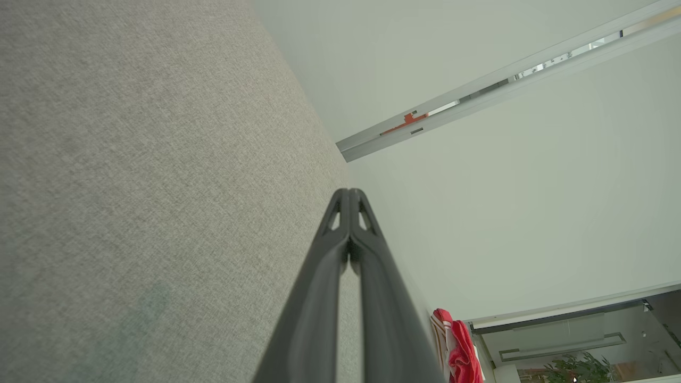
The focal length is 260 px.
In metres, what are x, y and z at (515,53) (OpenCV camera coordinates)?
(0.407, -0.302, 0.587)

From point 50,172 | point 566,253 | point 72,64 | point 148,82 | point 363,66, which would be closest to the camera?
point 50,172

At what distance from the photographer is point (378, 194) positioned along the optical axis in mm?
866

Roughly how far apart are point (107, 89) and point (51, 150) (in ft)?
0.166

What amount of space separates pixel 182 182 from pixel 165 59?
0.101 meters

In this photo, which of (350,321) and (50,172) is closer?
(50,172)

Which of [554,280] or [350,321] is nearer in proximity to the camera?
[350,321]

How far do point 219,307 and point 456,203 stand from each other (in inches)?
31.80

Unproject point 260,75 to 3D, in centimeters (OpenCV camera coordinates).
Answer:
(-9.4, -12.8, 30.5)

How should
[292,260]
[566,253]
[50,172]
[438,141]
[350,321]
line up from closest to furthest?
[50,172] < [292,260] < [350,321] < [438,141] < [566,253]

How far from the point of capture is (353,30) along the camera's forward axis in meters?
0.619

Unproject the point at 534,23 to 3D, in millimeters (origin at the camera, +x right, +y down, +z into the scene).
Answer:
(430, -353, 549)

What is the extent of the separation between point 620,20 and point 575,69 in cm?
12.0

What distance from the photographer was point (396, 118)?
0.720 meters

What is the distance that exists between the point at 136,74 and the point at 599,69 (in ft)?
2.836

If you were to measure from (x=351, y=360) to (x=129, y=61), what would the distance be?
32.1 centimetres

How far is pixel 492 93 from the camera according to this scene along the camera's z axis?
0.643 meters

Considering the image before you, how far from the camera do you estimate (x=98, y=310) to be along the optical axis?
0.383 feet

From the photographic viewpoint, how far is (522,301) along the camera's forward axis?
1022 mm

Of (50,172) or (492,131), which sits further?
(492,131)

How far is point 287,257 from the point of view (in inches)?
9.25

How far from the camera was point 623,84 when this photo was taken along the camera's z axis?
57.8 cm

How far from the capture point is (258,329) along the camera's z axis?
0.185m
